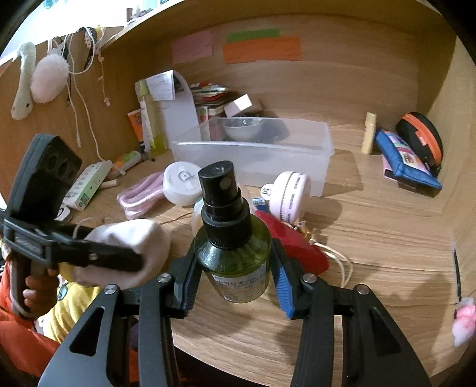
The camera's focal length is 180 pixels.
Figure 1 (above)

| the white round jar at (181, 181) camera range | 25 cm |
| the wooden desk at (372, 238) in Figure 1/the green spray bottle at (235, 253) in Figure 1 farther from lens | the wooden desk |
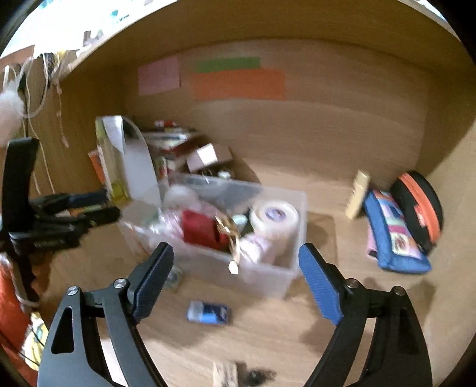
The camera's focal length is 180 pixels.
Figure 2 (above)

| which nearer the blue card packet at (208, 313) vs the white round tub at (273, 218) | the blue card packet |
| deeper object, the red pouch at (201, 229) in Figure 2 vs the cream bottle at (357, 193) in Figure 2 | the cream bottle |
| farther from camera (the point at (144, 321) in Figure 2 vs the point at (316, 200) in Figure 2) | the point at (316, 200) in Figure 2 |
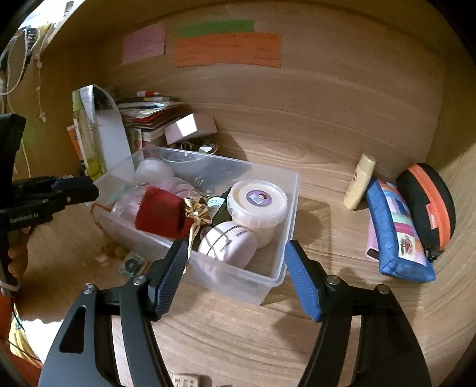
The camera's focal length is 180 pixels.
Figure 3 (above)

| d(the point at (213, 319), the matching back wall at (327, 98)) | 34 cm |
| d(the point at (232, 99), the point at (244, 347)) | 37 cm |
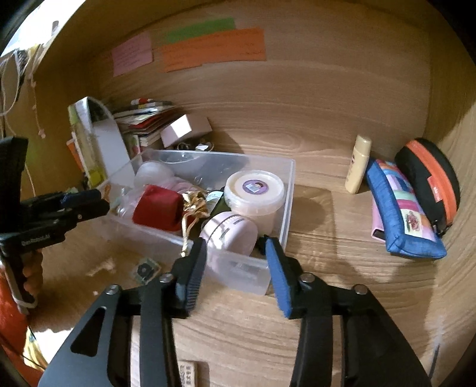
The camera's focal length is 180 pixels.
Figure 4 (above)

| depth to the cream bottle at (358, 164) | 24 cm |
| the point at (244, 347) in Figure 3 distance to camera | 13 cm |
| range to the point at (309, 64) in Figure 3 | 22 cm |
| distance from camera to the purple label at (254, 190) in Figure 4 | 20 cm |
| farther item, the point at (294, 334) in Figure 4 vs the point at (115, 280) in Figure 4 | the point at (115, 280) in Figure 4 |
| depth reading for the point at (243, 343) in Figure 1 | 12 cm |
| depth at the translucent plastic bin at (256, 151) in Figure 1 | 25 cm |
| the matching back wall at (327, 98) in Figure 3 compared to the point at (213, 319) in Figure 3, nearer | the point at (213, 319) in Figure 3 |
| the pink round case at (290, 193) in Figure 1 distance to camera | 18 cm |
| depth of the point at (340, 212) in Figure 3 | 28 cm |
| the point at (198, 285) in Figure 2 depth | 23 cm |
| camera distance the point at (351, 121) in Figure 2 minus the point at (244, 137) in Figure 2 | -10 cm |
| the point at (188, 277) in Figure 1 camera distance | 8 cm |
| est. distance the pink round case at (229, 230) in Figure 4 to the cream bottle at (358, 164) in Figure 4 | 24 cm |
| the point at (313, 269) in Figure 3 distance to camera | 8 cm |
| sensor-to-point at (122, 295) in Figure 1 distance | 6 cm |
